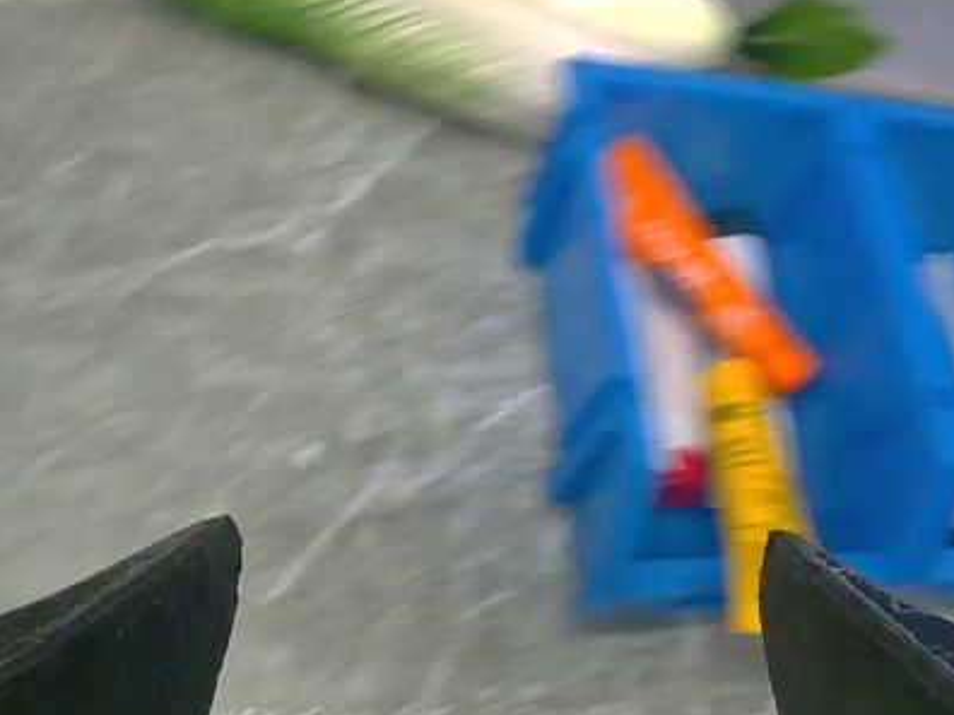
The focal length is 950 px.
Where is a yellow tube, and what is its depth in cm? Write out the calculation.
Position in the image: (755, 489)
Endpoints: (718, 498), (790, 490)
Size in pixels = √((790 − 718)² + (498 − 490)²) = 72 px
Actual size ≈ 3.2 cm
Distance from the camera = focal length × actual size ÷ size in pixels = 950 × 3.2 ÷ 72 = 42.2 cm
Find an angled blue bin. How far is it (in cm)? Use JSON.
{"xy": [861, 184], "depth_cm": 45.1}
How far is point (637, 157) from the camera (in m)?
0.467
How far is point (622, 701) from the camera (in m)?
0.429
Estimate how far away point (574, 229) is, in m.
0.444
